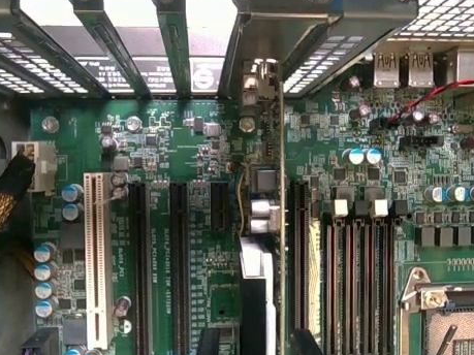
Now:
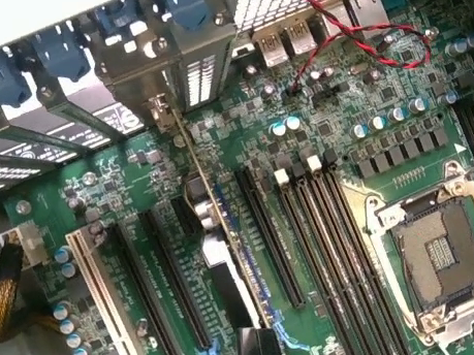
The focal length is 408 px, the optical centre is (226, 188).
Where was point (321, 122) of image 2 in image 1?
[400, 168]
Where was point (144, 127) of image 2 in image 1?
[214, 94]
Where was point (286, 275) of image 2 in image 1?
[299, 314]
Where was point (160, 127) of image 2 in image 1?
[249, 97]
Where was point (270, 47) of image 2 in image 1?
[384, 67]
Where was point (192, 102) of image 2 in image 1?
[281, 89]
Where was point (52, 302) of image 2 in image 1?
[36, 239]
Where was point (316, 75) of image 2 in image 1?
[419, 117]
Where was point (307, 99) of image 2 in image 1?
[395, 138]
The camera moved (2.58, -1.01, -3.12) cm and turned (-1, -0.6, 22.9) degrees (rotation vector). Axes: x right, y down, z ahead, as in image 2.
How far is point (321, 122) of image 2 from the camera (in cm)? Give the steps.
In image 1: (400, 168)
Lens distortion: small
With the camera's turn undone = (400, 168) rotated by (1, 0.6, -22.9) degrees = (382, 93)
Shift in x = 382 - 321 = 61 px
Pixels from centre = 382 - 226 = 156 px
Depth = (focal length * move right - pixels from centre * move ahead) / shift = (408 * 2.58 - 156 * (-3.12)) / 61 = (1052.64 - (-486.72)) / 61 = 1539.36 / 61 = 25.2 cm
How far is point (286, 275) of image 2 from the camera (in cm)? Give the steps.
In image 1: (299, 314)
Lens distortion: small
With the camera's turn undone = (299, 314) rotated by (1, 0.6, -22.9) degrees = (345, 268)
Shift in x = 345 - 286 = 59 px
Pixels from centre = 345 - 226 = 119 px
Depth = (focal length * move right - pixels from centre * move ahead) / shift = (408 * 2.58 - 119 * (-3.12)) / 59 = (1052.64 - (-371.28)) / 59 = 1423.92 / 59 = 24.1 cm
